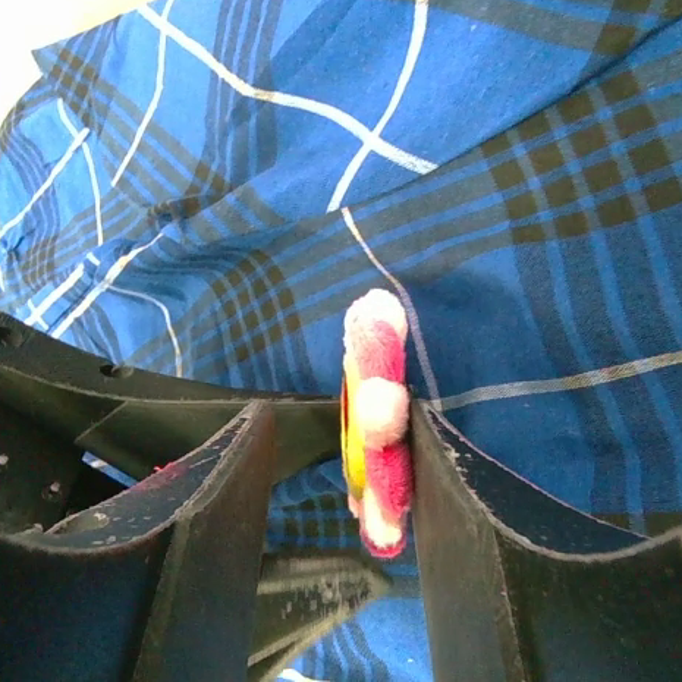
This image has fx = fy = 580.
1. Estimate the left/right move needed to align the gripper with the cloth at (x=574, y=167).
Right by 57mm.
2. how far forward must the claw go to be level with the cloth
About 39mm.
